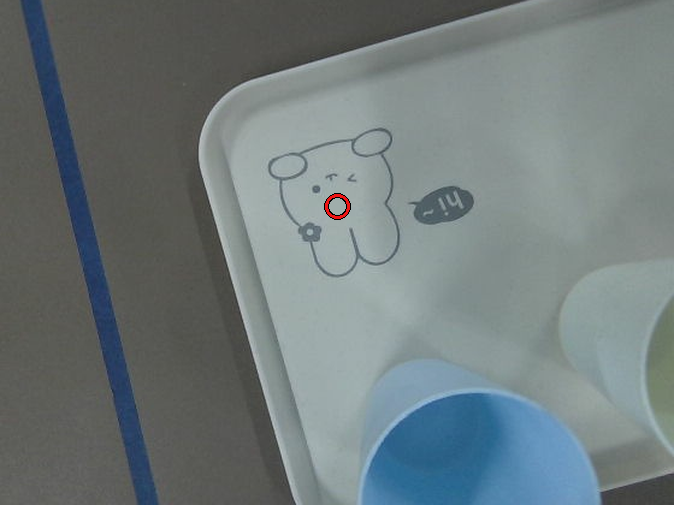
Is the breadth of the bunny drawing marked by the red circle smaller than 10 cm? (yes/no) yes
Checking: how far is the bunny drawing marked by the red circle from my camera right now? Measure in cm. 26.5
